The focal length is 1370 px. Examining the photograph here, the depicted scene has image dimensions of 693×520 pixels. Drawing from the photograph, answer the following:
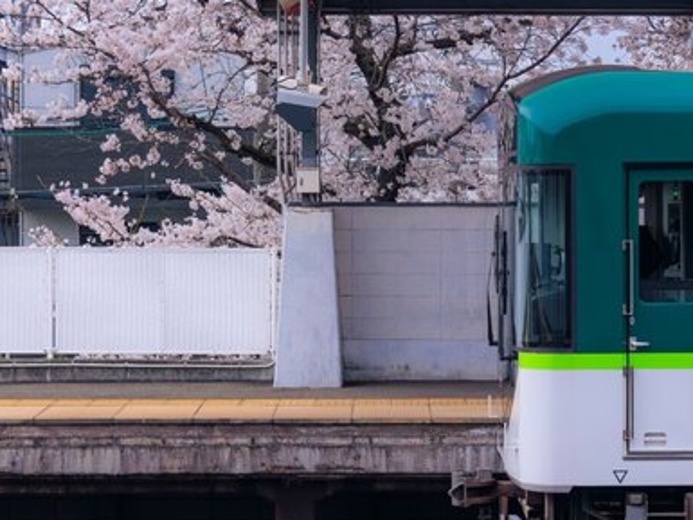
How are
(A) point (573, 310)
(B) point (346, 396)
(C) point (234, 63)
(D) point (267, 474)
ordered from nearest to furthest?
1. (A) point (573, 310)
2. (D) point (267, 474)
3. (B) point (346, 396)
4. (C) point (234, 63)

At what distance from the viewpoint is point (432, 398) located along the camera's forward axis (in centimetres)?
1236

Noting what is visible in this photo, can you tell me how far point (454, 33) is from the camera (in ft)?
57.5

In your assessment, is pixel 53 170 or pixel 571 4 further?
pixel 53 170

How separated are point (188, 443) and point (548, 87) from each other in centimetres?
439

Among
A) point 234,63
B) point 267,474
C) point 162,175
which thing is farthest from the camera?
point 162,175

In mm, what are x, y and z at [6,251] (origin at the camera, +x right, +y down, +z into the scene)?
(-3585, -96, 14507)

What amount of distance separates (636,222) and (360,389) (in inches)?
234

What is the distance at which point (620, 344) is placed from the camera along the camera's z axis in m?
7.48

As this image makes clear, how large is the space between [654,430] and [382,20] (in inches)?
430

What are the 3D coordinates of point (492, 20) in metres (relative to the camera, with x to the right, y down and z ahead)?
(1.88, -3.09, 17.57)

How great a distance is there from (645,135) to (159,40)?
10.9m

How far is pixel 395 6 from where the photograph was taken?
44.3 feet

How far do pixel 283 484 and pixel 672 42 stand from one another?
32.1 ft

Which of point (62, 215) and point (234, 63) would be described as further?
point (62, 215)

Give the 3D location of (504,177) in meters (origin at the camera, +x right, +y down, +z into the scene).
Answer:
(0.99, -0.52, 8.52)

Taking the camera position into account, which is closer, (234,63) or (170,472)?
(170,472)

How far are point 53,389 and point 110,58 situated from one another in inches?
226

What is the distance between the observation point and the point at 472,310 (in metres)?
13.5

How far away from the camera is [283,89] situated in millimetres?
12558

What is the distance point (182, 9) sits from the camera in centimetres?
1763

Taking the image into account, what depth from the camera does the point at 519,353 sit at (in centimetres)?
783

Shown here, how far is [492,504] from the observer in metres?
9.29
